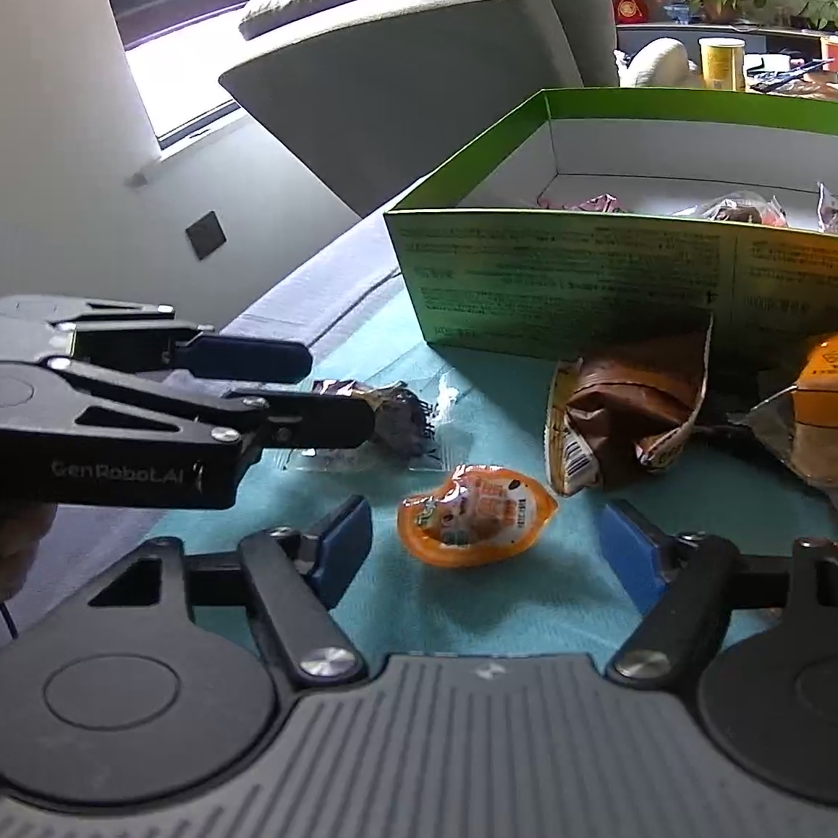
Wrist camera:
is the orange jelly cup thinner than 40 millimetres across
True or false? True
Range to the orange jelly cup (millimetres)? 140
How much length does the orange jelly cup have (millimetres)? 46
